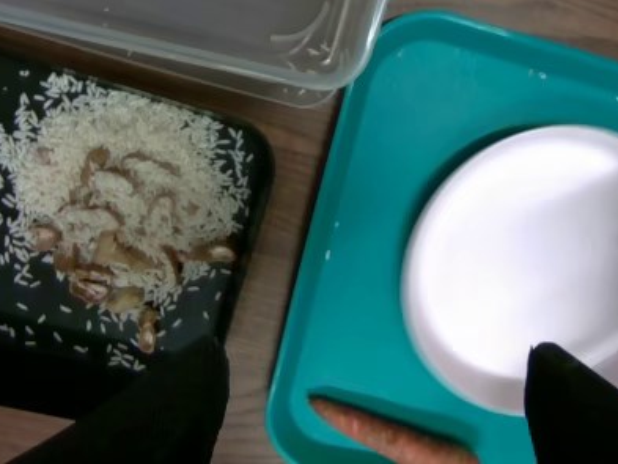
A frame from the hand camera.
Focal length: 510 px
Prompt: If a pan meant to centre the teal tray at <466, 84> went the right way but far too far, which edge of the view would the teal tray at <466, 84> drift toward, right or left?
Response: Left.

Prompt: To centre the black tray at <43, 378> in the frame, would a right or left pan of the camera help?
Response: Left.

